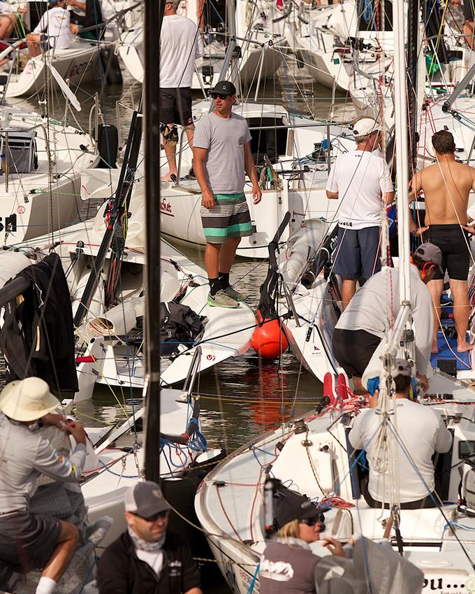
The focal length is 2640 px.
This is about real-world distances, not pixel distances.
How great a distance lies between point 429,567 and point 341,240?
24.1 ft

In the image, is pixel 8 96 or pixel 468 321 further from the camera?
pixel 8 96

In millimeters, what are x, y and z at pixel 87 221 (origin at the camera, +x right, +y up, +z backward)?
(-1304, 660, -22997)

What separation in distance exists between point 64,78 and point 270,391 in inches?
651

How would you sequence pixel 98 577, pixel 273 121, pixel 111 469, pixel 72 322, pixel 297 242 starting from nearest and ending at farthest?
1. pixel 98 577
2. pixel 111 469
3. pixel 72 322
4. pixel 297 242
5. pixel 273 121

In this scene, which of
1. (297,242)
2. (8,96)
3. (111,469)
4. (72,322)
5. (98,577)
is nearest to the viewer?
(98,577)

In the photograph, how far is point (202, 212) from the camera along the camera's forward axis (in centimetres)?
2033

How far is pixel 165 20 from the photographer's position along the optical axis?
2469 cm

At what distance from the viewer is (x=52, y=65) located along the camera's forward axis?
110 ft

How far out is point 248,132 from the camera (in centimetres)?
1999

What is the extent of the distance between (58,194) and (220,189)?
4623mm

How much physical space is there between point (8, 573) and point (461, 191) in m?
7.34

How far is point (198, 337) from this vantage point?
63.0ft

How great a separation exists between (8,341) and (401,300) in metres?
2.87

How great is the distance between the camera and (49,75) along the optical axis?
34.3 metres

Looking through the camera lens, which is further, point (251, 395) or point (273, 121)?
point (273, 121)

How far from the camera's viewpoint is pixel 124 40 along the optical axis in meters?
36.6

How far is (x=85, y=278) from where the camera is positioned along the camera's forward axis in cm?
2067

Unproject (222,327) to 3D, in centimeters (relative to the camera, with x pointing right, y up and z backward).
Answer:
(-11, -22, -1954)

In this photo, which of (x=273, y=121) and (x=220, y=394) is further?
(x=273, y=121)

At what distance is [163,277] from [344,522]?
26.9ft

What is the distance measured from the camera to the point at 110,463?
47.3ft

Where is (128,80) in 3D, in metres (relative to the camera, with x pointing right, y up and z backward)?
(-1.60, 3.18, -38.72)
